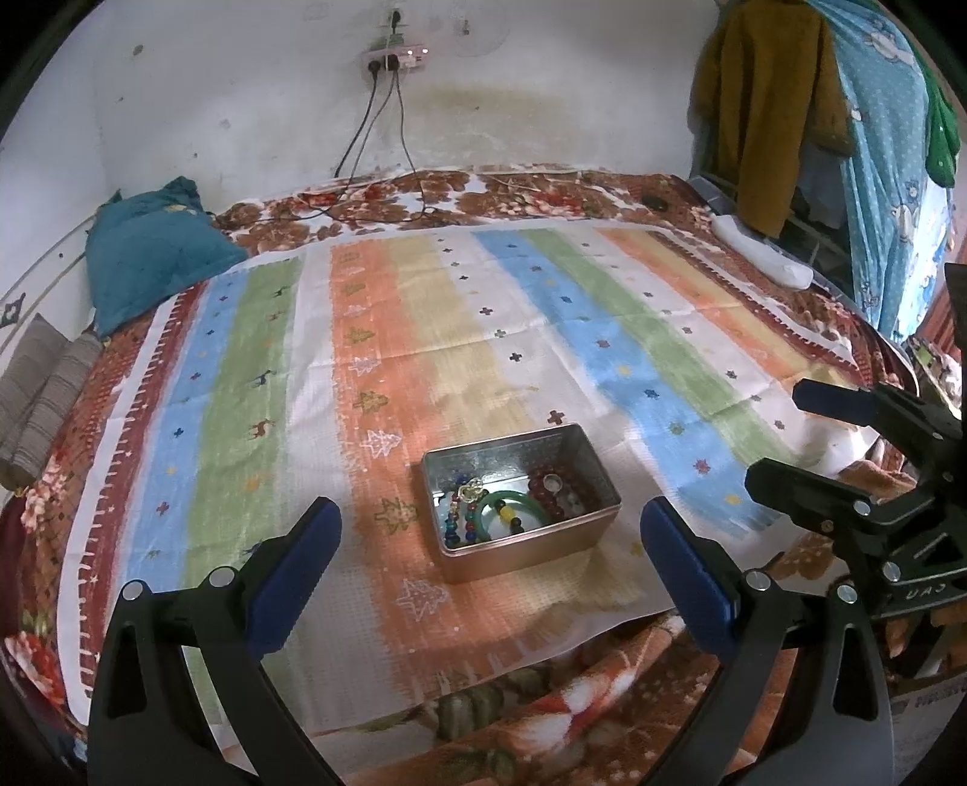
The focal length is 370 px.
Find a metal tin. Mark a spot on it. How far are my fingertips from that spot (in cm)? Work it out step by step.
Where the fingertips would meet: pixel (489, 496), depth ≈ 13.1 cm
Metal tin: pixel (505, 459), depth ≈ 32.5 cm
Ahead = object depth - fingertip depth = 32.5 - 13.1 = 19.4 cm
Right of the fingertips ≈ 1.4 cm
Down from the fingertips ≈ 1.9 cm
Distance = sqrt(ahead^2 + right^2 + down^2) = sqrt(19.4^2 + 1.4^2 + 1.9^2) = 19.5 cm
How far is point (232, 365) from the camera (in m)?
0.437
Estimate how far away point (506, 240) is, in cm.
75.8
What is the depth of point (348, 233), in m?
0.754
